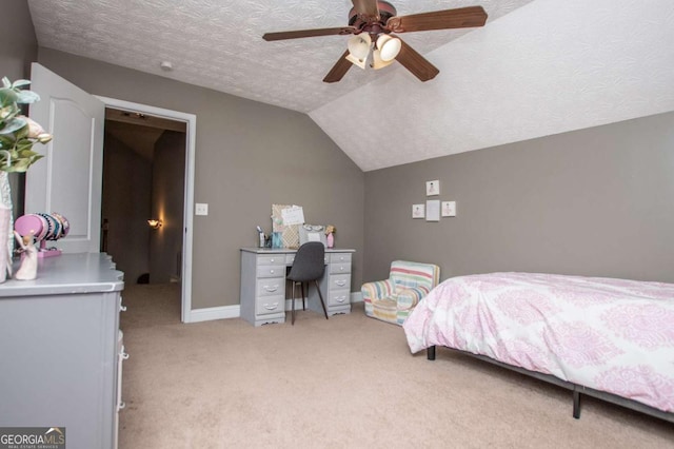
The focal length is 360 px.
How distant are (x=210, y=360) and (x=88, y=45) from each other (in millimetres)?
2739

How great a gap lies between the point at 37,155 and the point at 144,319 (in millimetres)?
2921

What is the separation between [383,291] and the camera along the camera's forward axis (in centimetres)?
410

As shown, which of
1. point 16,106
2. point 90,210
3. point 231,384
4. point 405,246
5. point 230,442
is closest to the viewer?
point 16,106

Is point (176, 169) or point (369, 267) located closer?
point (369, 267)

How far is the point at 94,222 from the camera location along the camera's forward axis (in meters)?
2.91

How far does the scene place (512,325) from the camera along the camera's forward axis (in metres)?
2.13

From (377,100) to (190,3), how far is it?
195 centimetres

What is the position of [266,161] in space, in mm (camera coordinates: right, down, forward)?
(-817, -731, 4156)

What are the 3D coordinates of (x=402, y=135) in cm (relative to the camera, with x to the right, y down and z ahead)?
(73, -99, 398)

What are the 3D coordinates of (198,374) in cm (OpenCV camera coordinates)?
(-91, 99, 235)

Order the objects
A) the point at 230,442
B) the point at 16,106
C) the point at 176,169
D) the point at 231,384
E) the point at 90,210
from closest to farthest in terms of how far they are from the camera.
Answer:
1. the point at 16,106
2. the point at 230,442
3. the point at 231,384
4. the point at 90,210
5. the point at 176,169

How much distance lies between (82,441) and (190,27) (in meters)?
2.63

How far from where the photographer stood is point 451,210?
12.5ft

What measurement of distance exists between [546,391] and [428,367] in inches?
28.7

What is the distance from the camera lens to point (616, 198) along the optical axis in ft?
8.64

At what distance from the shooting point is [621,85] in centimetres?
240

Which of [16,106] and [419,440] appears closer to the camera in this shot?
[16,106]

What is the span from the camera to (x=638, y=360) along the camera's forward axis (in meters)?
1.67

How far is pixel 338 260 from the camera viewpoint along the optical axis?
4086mm

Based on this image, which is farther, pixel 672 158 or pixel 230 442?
pixel 672 158

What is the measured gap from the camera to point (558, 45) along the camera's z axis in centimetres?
236

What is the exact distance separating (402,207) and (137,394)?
3.27 metres
